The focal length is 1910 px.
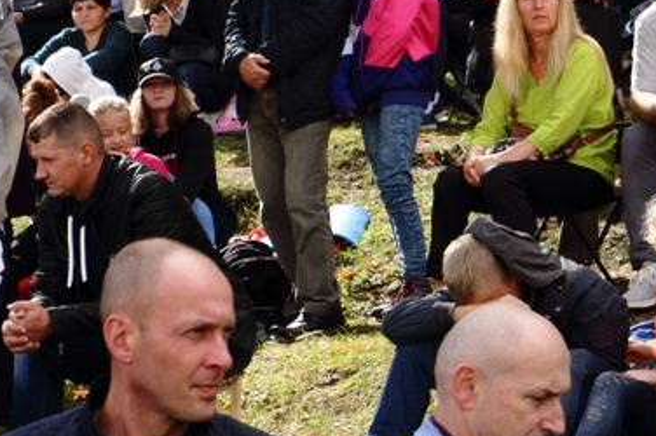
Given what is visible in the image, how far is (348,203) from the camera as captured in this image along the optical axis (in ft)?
39.3

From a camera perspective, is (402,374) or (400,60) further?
(400,60)

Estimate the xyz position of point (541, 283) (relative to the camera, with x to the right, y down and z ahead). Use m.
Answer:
(0.77, 0.24, 7.00)

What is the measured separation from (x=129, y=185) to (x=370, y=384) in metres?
2.00

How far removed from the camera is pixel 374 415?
25.9 feet

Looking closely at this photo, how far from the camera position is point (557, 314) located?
711 centimetres

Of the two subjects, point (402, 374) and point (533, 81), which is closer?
point (402, 374)

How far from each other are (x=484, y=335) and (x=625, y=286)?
552 cm

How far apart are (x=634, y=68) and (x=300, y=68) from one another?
1704 millimetres

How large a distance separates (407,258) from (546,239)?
3.59 ft

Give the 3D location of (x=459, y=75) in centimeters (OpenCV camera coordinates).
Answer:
(90, -97, 1317)

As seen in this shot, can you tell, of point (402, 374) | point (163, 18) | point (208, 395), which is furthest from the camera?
point (163, 18)

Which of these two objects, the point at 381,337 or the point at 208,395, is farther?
the point at 381,337

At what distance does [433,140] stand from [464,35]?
0.83m

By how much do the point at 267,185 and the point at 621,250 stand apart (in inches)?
74.9

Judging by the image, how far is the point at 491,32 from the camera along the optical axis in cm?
1083

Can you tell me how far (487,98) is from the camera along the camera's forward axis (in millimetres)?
9291

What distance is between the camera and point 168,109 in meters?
9.93

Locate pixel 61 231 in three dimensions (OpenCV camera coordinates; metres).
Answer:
(-1.06, 0.05, 7.57)

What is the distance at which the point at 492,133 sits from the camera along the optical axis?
9.22 meters

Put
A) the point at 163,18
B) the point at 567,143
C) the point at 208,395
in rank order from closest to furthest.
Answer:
the point at 208,395 → the point at 567,143 → the point at 163,18

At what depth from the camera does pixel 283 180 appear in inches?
401

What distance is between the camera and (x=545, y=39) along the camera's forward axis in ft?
29.5
